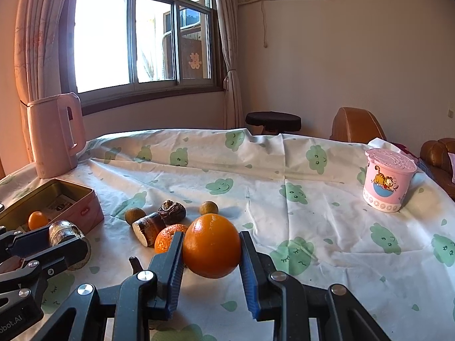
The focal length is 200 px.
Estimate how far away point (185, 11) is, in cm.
157.9
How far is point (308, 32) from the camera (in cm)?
164.1
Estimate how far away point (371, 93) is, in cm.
155.5
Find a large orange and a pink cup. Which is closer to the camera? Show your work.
Large orange: pixel (211, 242), depth ≈ 9.9 cm
Pink cup: pixel (382, 162), depth ≈ 23.1 cm
Compare the depths: 9.9 < 23.1
Answer: large orange
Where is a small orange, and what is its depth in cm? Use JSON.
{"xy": [164, 239], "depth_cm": 19.3}
